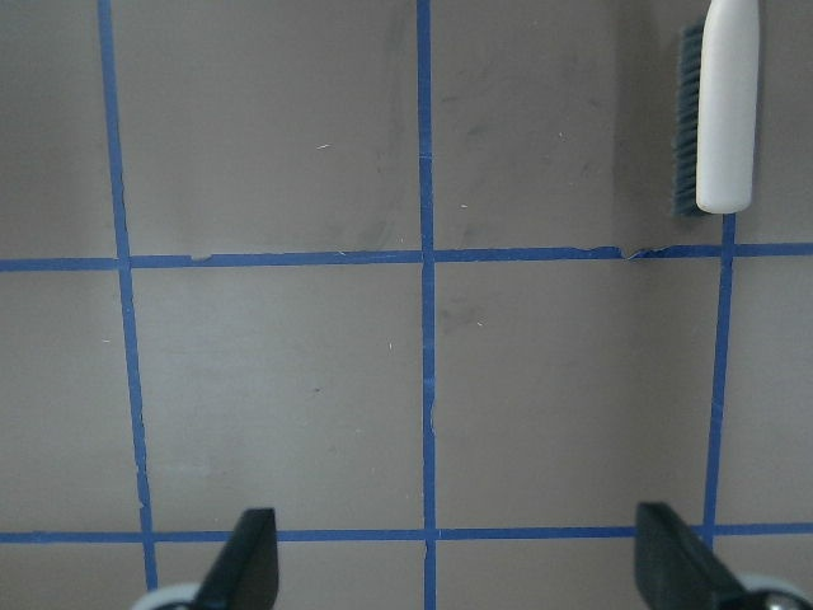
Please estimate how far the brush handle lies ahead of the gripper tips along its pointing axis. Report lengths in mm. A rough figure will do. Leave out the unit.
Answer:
254
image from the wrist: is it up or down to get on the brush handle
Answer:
up
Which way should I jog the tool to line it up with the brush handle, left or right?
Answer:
right
